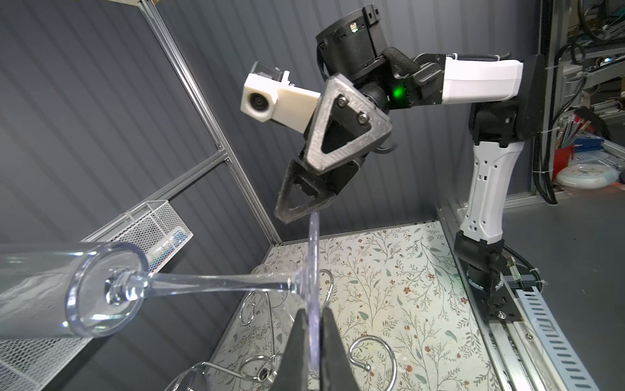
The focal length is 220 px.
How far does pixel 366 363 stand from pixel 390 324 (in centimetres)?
10.4

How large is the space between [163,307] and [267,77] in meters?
0.664

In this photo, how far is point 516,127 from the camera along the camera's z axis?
35.8 cm

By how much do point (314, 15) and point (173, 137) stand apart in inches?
22.00

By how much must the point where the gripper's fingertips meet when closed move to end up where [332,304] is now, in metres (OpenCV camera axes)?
(0.060, 0.256, 0.568)

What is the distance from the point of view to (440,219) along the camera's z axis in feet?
2.511

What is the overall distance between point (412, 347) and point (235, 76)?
89.7 cm

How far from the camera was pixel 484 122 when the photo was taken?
37.8 centimetres

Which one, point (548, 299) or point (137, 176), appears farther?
point (137, 176)

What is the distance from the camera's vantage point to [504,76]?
0.317 m

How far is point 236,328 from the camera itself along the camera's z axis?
28.54 inches

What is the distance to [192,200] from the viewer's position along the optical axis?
0.740 meters

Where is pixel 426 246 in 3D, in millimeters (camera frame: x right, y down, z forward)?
(361, 151, 692)

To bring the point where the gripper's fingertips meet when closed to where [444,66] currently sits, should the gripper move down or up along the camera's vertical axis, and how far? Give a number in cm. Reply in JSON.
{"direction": "up", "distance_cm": 20.9}

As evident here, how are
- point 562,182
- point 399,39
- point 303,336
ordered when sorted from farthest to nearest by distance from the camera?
point 562,182
point 399,39
point 303,336

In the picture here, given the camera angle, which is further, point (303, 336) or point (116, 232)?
point (116, 232)

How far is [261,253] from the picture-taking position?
1.022 meters

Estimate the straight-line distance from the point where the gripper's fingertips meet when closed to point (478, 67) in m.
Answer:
0.379

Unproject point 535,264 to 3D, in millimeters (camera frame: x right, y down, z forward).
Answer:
(544, 156, 531)

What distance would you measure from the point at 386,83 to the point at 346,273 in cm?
59.5

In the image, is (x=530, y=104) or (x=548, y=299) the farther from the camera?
(x=548, y=299)

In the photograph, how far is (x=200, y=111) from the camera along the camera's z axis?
2.721 ft

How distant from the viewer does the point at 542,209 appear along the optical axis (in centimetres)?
64.4

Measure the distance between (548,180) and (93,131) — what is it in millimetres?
1246

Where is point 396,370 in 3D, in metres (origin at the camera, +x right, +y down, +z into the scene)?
(0.180, 0.351, 0.469)

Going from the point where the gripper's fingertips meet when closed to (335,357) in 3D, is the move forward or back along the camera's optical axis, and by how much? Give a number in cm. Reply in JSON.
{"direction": "back", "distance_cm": 2.8}

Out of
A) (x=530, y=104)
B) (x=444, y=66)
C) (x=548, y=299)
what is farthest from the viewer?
(x=548, y=299)
